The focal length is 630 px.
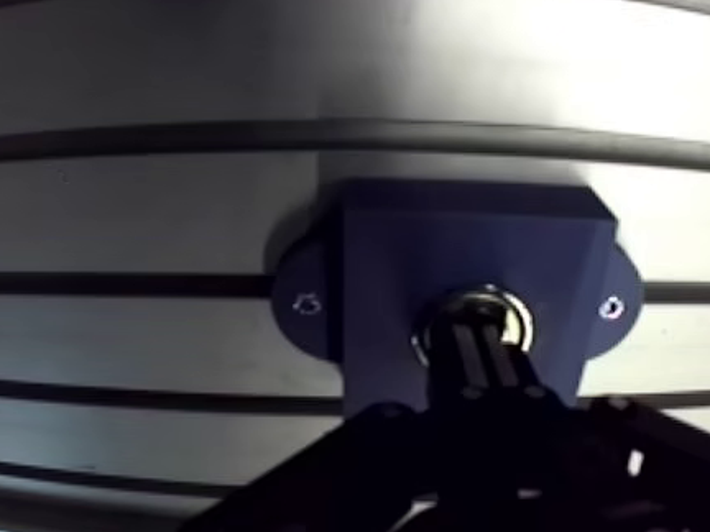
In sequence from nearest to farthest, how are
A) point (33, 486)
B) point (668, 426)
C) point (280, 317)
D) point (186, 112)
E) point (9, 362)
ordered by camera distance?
1. point (668, 426)
2. point (186, 112)
3. point (280, 317)
4. point (9, 362)
5. point (33, 486)

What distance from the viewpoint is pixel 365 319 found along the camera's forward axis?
17.6 centimetres

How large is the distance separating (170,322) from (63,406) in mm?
68

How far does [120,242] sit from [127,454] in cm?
9.8

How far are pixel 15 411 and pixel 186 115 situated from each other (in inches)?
5.91

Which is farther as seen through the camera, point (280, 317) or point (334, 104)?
point (280, 317)

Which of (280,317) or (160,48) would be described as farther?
(280,317)

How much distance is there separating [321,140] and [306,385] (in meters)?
0.087

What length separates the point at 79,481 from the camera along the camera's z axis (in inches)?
9.94

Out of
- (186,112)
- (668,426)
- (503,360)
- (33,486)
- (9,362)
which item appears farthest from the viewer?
(33,486)

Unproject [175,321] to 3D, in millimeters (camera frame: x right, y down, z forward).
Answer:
(-61, 18, 208)

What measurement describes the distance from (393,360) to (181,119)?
0.306ft

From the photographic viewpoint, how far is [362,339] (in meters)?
0.179

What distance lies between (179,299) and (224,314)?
1.6cm

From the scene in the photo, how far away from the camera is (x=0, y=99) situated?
0.169m

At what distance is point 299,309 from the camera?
19.2 centimetres

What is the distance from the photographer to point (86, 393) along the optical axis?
0.229 m

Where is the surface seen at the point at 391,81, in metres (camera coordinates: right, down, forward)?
(0.010, -0.051, 0.168)

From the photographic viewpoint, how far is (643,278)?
0.197 m

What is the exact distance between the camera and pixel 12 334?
21.1 cm

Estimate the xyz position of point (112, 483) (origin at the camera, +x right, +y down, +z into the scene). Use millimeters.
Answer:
(-108, 96, 253)

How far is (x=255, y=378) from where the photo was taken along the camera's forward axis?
8.57 inches

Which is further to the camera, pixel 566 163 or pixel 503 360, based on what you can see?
pixel 566 163
